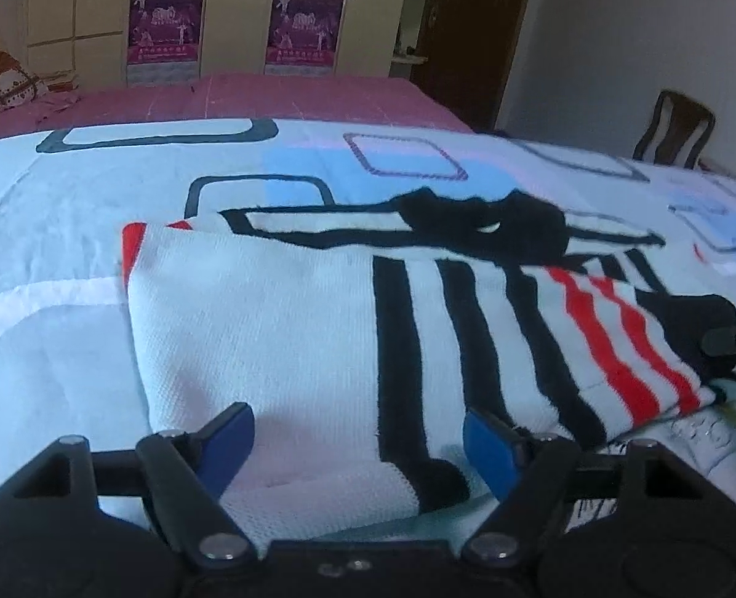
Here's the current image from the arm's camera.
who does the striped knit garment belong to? can't tell from the photo
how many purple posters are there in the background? two purple posters
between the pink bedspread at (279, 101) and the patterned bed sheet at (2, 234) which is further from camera pink bedspread
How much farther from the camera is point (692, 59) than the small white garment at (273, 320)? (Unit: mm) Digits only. 1573
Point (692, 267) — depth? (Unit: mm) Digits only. 350
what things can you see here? there's a striped knit garment, a patterned bed sheet, a pink bedspread, a wooden chair, a door and some wall decorations.
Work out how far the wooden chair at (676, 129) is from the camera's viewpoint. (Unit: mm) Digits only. 1983
